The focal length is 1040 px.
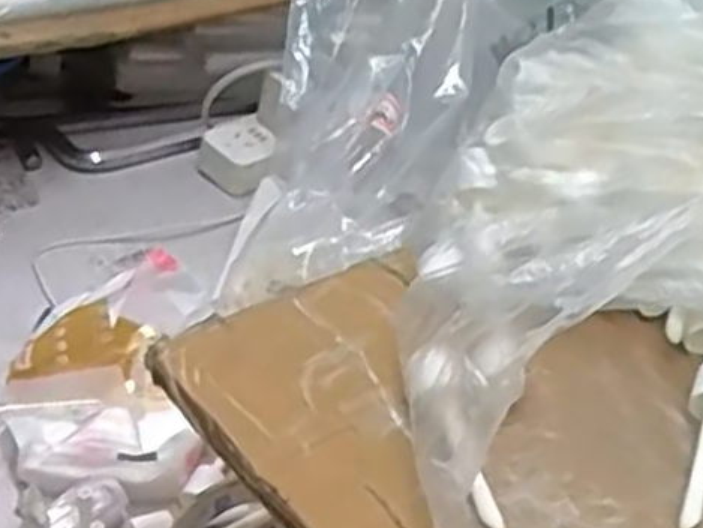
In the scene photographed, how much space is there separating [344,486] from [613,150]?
17.7cm

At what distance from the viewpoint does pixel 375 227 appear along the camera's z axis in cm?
61.1

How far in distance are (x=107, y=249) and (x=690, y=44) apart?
41.8 cm

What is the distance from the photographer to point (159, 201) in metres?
0.76

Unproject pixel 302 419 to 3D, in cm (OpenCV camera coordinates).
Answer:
(-1.9, 6.0, 40.3)

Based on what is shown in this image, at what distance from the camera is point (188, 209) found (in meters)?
0.76

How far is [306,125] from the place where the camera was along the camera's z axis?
0.65 m

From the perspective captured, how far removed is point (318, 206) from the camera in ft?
2.03

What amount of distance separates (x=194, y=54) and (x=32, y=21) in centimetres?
21.1

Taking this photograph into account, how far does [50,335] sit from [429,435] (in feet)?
0.90

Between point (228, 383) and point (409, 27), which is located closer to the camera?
point (228, 383)

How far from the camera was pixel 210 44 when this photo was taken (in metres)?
0.89

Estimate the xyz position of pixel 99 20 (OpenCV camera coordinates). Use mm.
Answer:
(-179, -173, 734)

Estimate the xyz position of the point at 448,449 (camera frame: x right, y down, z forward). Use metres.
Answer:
(0.033, 0.062, 0.350)

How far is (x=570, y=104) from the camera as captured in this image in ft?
1.50

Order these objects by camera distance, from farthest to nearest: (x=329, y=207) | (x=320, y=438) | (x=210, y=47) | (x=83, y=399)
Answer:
(x=210, y=47) → (x=329, y=207) → (x=83, y=399) → (x=320, y=438)

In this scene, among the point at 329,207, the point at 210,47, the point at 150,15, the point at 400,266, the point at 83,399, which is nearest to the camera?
the point at 400,266

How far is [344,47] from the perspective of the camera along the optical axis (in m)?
0.65

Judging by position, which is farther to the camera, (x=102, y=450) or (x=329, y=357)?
(x=102, y=450)

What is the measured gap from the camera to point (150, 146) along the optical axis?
2.707ft

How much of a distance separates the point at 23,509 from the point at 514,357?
26.2 centimetres

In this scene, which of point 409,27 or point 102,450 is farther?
point 409,27
